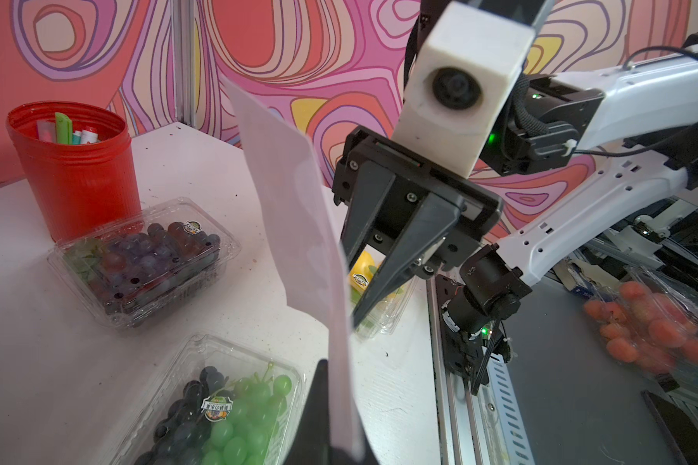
(1) Must the end effector translate rightward to align with the red cup located at column 82, row 178? Answer yes or no.
Solution: No
(2) Does the TCP fall short of the red cup located at column 82, row 178 after 9 cm along its heading? Answer yes or no.
Solution: Yes
